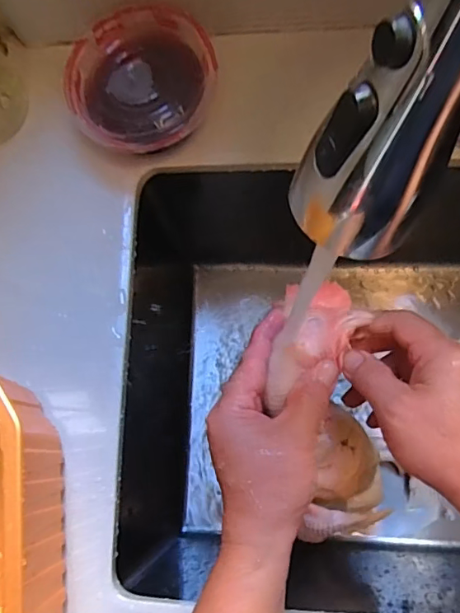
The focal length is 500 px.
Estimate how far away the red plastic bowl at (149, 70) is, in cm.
39.4
